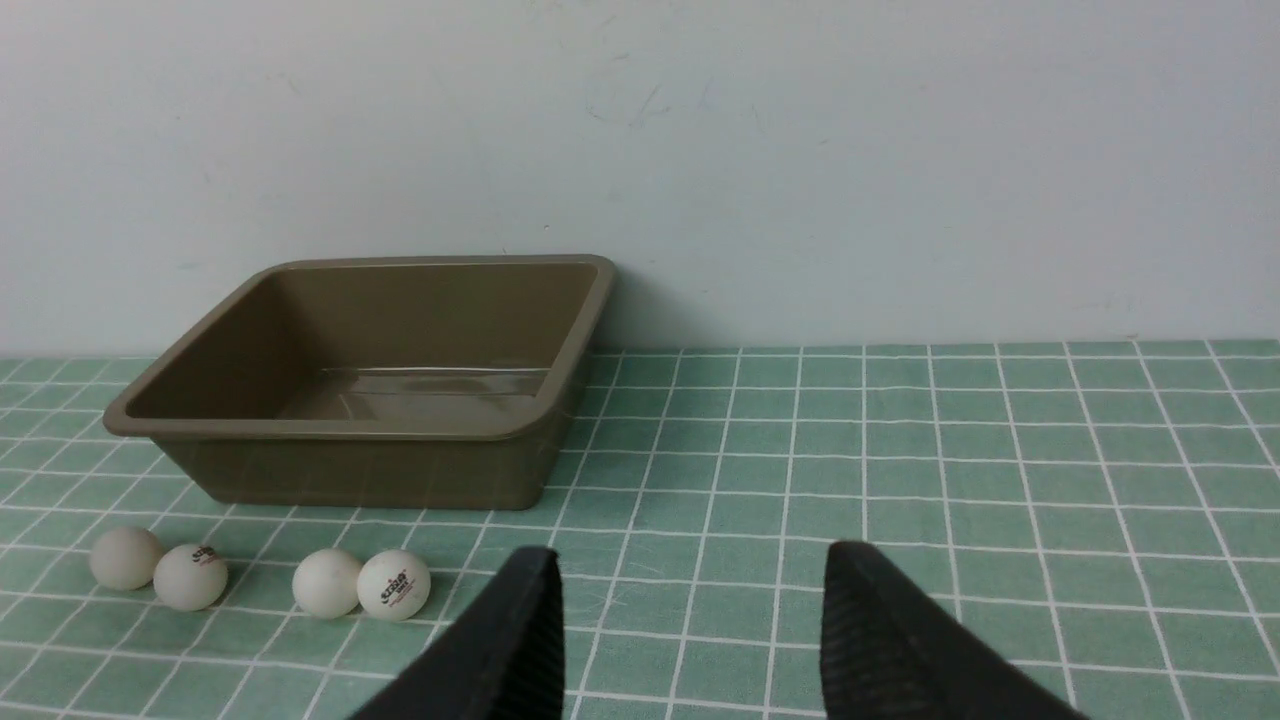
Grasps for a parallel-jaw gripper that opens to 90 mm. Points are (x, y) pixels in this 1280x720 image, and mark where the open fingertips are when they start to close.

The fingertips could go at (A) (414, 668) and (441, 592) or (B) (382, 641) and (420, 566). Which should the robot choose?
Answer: B

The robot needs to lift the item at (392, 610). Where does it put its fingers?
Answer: [[292, 610], [443, 590]]

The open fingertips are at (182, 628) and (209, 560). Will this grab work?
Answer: Yes

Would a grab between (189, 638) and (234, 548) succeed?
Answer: No

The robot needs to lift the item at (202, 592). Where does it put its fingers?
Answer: [[144, 605], [254, 580]]

